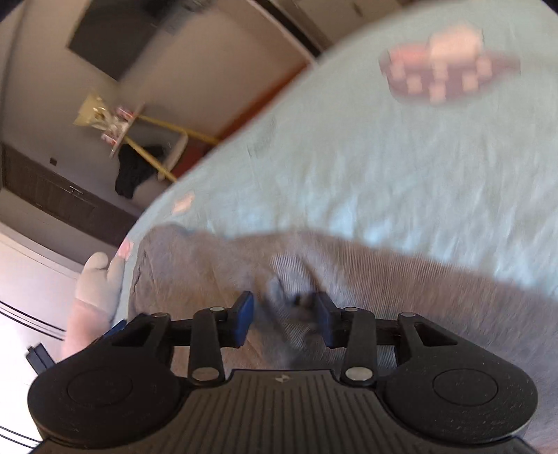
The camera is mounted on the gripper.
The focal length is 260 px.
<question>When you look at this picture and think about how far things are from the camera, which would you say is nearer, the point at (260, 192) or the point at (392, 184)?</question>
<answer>point at (392, 184)</answer>
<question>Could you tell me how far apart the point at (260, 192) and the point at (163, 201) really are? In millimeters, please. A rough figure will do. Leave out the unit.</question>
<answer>354</answer>
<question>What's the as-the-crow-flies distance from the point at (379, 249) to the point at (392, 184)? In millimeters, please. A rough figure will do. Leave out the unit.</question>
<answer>58</answer>
